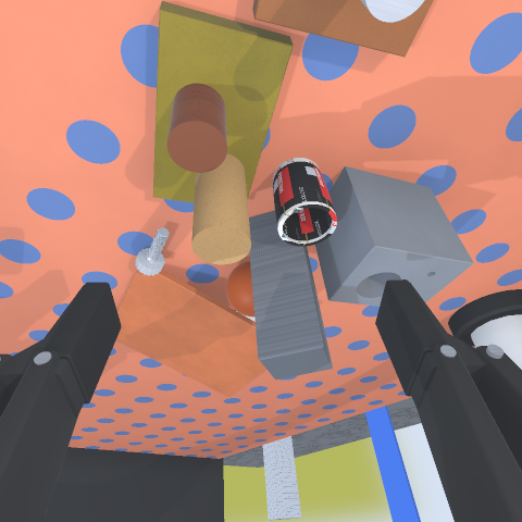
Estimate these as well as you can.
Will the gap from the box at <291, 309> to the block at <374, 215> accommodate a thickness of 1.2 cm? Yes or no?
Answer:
no
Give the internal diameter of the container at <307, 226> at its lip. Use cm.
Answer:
2.8
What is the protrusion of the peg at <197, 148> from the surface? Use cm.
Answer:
3.2
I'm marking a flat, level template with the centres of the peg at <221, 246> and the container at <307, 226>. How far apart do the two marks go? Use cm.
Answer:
4.8
